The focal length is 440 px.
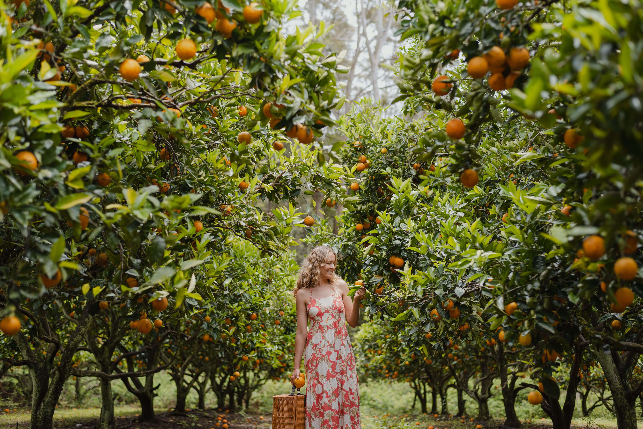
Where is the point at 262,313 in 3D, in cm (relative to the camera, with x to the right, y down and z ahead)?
(-76, 127, 556)

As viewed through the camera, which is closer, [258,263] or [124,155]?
[124,155]

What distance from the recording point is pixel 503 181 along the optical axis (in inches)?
130

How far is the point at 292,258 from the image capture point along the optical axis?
22.4 ft

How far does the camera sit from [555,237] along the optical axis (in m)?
1.40

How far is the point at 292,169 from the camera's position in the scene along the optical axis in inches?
124

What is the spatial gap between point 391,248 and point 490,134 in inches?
53.1

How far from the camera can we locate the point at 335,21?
17.5 metres

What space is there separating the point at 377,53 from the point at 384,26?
3.91ft

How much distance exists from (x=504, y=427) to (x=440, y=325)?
3.77 meters

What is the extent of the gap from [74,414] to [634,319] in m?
8.11

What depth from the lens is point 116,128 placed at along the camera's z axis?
2.26 meters

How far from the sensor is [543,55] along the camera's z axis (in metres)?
1.39

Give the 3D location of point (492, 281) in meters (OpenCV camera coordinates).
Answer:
(0.73, 0.29, 1.86)

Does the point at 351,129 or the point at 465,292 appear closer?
the point at 465,292

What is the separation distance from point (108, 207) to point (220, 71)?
1.98m

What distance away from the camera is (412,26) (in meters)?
1.77

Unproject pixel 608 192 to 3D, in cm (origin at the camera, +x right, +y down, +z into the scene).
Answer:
(77, -6, 117)

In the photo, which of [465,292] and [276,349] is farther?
[276,349]

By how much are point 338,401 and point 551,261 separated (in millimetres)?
1896

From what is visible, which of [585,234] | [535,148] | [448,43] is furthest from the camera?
[535,148]

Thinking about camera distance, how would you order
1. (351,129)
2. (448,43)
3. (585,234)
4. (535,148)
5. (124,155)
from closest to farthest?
(585,234), (448,43), (124,155), (535,148), (351,129)

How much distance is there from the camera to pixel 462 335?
118 inches
